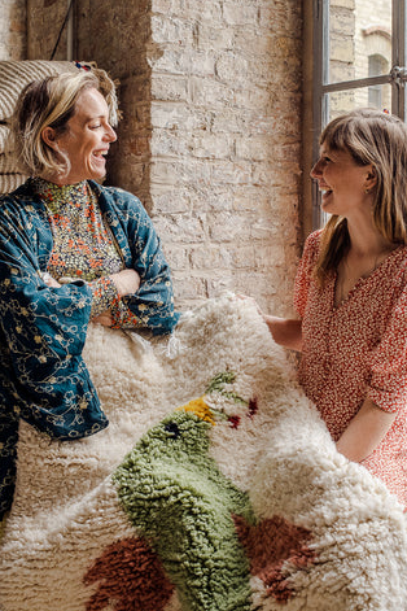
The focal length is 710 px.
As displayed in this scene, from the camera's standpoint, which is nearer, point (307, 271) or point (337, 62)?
point (307, 271)

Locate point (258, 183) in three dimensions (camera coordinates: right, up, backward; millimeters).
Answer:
(202, 447, -2585)

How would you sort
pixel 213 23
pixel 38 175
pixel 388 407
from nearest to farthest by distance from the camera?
1. pixel 388 407
2. pixel 38 175
3. pixel 213 23

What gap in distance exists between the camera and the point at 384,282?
1628 millimetres

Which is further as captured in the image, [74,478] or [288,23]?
[288,23]

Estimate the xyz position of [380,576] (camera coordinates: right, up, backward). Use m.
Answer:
(0.32, -0.49, -1.31)

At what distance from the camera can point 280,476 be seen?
4.94ft

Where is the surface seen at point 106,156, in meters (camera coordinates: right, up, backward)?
(-0.35, 0.55, -2.59)

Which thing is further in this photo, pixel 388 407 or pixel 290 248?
pixel 290 248

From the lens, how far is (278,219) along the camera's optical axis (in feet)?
8.70

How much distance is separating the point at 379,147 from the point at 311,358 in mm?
554

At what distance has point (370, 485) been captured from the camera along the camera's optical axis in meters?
1.40

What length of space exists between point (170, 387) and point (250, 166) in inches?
39.8

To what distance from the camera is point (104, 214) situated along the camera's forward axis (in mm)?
2002

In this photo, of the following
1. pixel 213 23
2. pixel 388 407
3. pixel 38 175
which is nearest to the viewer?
pixel 388 407

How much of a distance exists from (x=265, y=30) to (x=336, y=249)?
113 cm

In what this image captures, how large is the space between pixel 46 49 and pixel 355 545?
2.66m

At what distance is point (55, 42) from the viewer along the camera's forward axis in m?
3.05

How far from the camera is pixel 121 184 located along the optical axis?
2509 millimetres

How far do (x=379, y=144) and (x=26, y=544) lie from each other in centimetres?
122

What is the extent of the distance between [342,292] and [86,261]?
0.68m

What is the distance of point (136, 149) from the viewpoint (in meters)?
2.40

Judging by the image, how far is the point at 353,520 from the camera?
1.36 meters
